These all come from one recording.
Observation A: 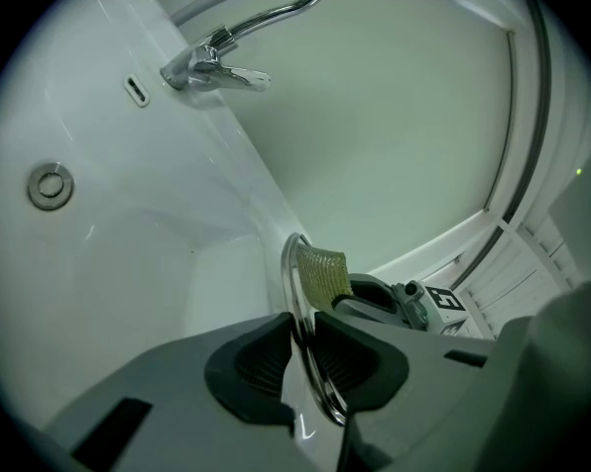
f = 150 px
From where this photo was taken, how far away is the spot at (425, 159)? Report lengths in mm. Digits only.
509
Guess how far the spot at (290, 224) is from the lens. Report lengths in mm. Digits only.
416
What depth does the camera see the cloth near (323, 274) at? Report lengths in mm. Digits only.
146
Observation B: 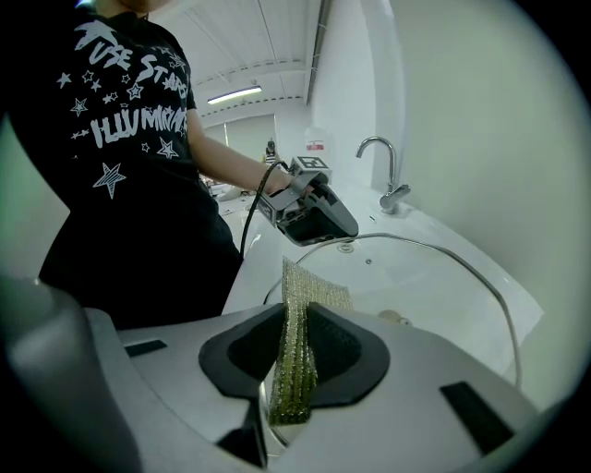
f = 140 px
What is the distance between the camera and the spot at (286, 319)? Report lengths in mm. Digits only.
101
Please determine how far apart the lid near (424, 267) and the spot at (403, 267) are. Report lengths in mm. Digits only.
56
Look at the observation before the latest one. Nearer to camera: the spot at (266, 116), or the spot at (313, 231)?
spot at (266, 116)
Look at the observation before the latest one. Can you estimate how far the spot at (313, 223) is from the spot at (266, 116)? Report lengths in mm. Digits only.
433
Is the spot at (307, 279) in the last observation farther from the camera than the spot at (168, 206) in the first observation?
Nope
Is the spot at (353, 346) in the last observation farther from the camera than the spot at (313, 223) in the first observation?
Nope
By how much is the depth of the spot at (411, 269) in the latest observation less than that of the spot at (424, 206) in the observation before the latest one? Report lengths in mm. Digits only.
462
